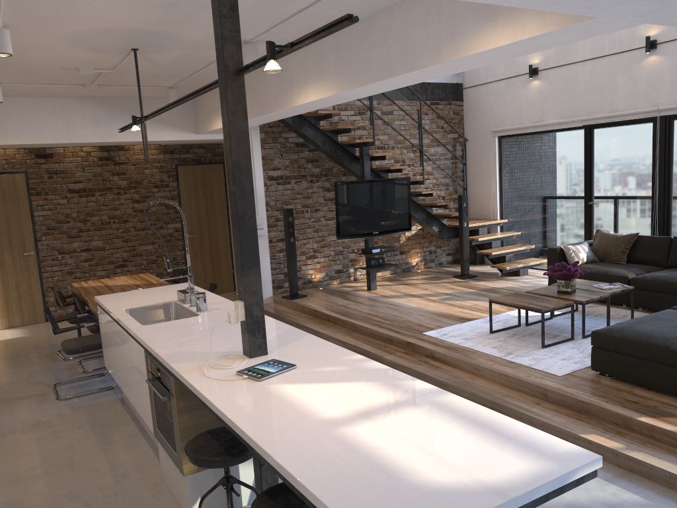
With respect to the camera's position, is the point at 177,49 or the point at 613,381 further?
the point at 177,49

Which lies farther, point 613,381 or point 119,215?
point 119,215

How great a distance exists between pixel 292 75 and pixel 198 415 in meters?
3.13

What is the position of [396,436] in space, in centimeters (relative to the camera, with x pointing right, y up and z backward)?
(20, -60, -202)

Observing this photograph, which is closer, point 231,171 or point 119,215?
point 231,171

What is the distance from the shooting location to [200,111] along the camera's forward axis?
7.21 m

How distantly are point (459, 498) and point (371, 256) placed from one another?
6.43 m

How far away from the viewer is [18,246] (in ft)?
26.4

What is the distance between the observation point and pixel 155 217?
8986 millimetres

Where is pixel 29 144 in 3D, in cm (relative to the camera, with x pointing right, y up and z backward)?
(-345, 132, -655)

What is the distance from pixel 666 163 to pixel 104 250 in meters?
7.61

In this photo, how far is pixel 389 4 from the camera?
376cm

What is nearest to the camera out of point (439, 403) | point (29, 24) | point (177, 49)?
point (439, 403)

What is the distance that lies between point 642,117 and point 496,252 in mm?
2502

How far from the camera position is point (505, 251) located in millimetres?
8451

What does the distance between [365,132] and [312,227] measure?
5.44 feet

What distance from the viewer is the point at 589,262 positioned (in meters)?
6.98

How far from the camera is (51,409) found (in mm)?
4980

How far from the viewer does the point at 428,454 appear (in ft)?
6.17

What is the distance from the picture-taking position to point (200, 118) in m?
7.24

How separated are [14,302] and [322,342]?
258 inches

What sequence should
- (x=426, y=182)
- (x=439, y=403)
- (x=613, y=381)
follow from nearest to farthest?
(x=439, y=403), (x=613, y=381), (x=426, y=182)

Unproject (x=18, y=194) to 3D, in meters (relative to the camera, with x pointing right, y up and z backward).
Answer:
(-4.36, 0.93, -8.00)
